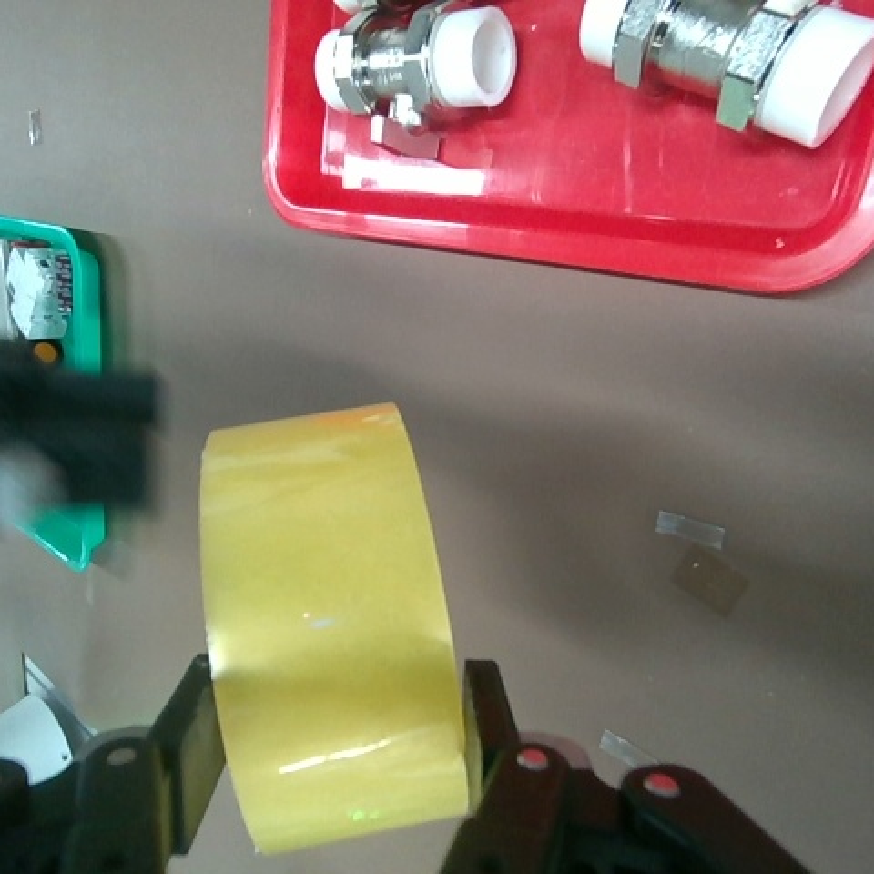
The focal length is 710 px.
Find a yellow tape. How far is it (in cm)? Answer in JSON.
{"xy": [339, 700], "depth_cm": 13.4}
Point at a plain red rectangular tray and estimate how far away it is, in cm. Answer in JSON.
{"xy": [594, 173], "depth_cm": 32.6}
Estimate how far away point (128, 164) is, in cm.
57.3
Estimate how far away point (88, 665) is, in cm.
78.7
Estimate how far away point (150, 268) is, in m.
0.58
